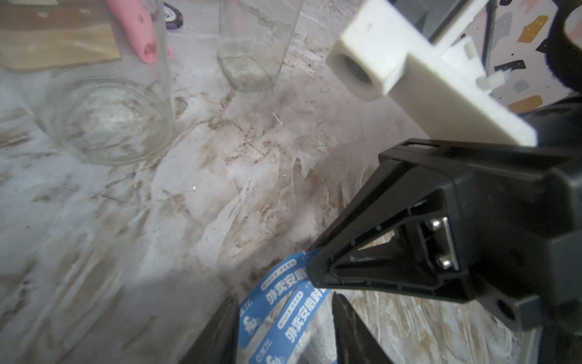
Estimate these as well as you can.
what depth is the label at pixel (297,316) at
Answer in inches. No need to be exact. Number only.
5
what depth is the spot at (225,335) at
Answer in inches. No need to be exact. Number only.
3
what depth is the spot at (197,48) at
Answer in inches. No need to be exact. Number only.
8
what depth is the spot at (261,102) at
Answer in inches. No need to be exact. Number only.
8
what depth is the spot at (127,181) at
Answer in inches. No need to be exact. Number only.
5
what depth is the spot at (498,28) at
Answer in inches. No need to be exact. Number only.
17
